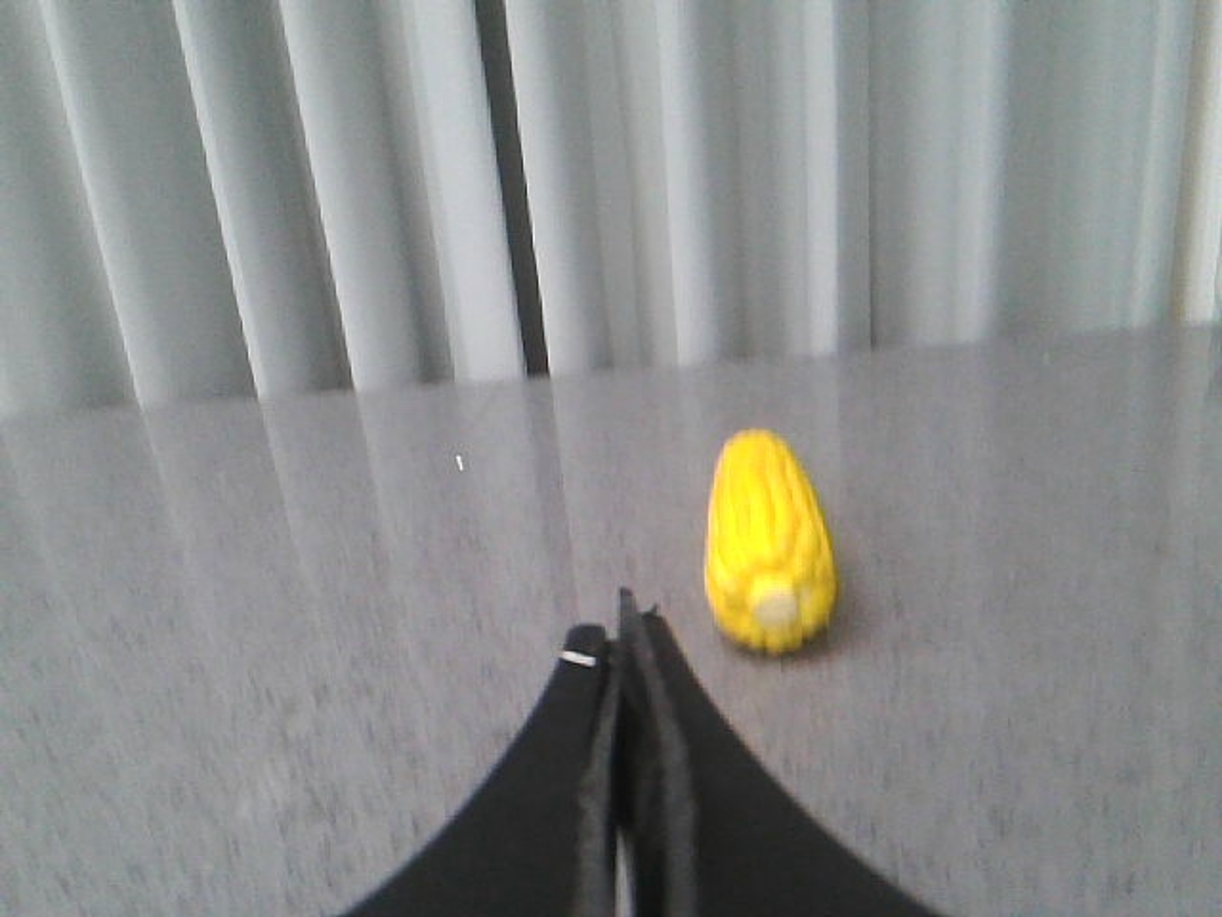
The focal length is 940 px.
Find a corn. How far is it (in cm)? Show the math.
Position in the image: (770, 568)
Edges: (707, 541), (829, 541)
Size in pixels = 829 - 707 = 122 px
Real size ~ 4.8 cm
Depth = focal length * real size / size in pixels = 940 * 4.8 / 122 = 37.0 cm
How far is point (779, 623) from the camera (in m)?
0.35
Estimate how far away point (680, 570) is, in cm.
43.5
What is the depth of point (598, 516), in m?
0.50
